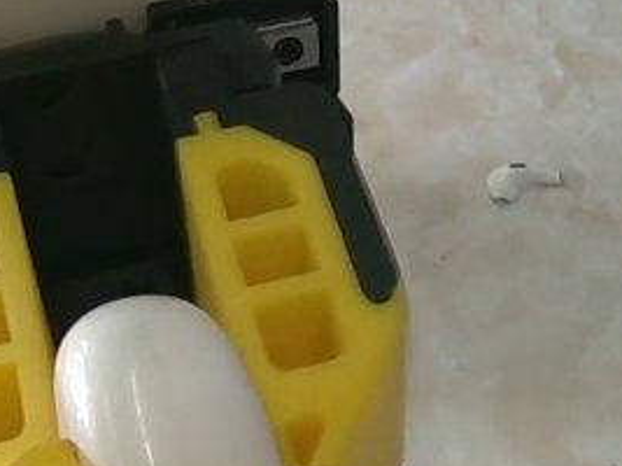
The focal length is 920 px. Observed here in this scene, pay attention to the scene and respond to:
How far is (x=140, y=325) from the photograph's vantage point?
89 mm

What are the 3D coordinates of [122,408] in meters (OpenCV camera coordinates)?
(-0.017, 0.016, 0.084)

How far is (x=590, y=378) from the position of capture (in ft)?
1.24

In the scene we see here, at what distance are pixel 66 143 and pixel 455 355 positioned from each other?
274 mm

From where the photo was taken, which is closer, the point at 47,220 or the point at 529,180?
the point at 47,220

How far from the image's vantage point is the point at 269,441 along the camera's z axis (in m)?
0.09

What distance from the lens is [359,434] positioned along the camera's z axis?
115 mm

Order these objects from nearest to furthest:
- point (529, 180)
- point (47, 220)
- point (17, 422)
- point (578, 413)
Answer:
1. point (17, 422)
2. point (47, 220)
3. point (578, 413)
4. point (529, 180)

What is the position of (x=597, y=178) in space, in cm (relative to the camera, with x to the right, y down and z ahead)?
(13.0, -2.6, 44.5)

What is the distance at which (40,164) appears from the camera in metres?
0.15

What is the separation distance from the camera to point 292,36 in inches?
6.65

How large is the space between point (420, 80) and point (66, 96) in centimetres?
39.3

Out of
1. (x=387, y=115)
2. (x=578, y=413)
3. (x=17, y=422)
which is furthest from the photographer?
(x=387, y=115)

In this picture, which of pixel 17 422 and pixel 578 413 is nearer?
pixel 17 422

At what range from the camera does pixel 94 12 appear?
162 millimetres

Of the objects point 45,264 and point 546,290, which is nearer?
point 45,264

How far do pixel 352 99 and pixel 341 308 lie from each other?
1.364 ft

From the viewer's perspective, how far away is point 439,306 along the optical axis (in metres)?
0.42

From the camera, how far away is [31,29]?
16.0cm

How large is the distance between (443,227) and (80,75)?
316 millimetres

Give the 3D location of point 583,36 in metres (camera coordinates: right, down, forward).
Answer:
(0.145, -0.107, 0.513)
